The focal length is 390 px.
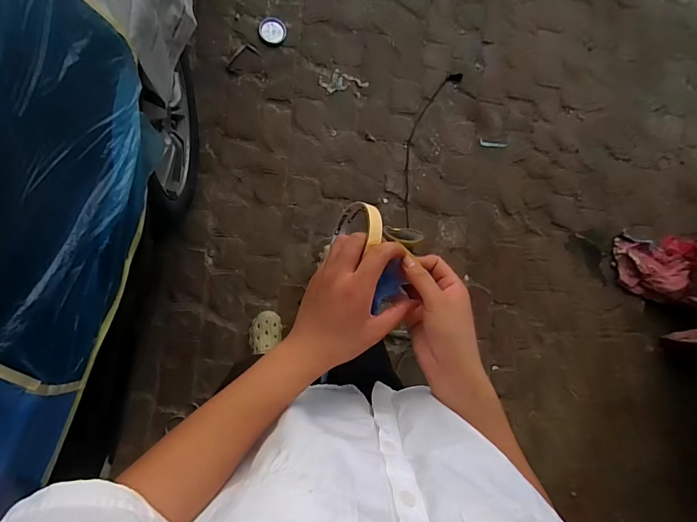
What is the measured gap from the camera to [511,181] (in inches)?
60.66

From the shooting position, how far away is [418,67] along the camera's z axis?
1488 millimetres

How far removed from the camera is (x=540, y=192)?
1579 mm

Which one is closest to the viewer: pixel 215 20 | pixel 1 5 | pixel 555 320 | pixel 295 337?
pixel 295 337

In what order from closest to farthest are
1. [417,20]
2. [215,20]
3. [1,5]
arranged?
[1,5], [215,20], [417,20]

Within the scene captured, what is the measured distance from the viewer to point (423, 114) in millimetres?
1500

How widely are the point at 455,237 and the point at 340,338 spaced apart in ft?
4.05

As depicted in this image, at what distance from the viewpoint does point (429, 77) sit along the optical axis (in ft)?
4.90

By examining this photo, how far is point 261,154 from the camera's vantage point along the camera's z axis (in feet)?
4.53

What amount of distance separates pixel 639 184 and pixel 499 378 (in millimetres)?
973

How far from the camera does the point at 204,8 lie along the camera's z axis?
1.31 meters

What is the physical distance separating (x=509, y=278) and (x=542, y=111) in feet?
2.24

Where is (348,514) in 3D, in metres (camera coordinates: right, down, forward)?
(0.000, 0.146, 0.225)

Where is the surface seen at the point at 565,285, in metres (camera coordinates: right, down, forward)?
(0.882, 0.098, 1.618)

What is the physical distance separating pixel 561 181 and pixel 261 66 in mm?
1265

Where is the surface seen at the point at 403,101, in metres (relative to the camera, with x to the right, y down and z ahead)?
(0.204, -0.602, 1.473)

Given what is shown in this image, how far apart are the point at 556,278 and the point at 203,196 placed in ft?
4.62

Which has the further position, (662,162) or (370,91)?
(662,162)

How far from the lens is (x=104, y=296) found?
67.2cm

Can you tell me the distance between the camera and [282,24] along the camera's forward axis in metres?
1.37

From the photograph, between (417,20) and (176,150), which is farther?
(417,20)

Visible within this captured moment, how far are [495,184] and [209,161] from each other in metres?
1.06
